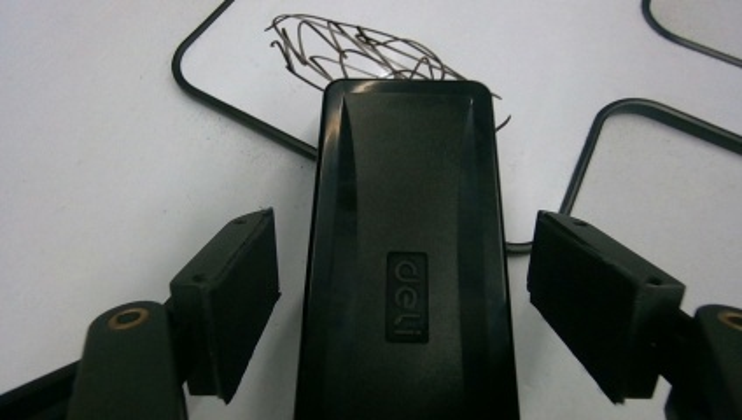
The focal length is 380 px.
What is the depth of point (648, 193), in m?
0.136
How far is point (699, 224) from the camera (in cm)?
13.2
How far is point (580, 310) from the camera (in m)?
0.076
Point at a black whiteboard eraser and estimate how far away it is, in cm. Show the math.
Location: (403, 254)
Edges: (310, 250), (503, 250)
Span in pixels = 503 - 310 = 193 px
Actual span ≈ 4.2 cm
Distance from the camera = focal length · actual span / span in pixels = 380 · 4.2 / 193 = 8.3 cm
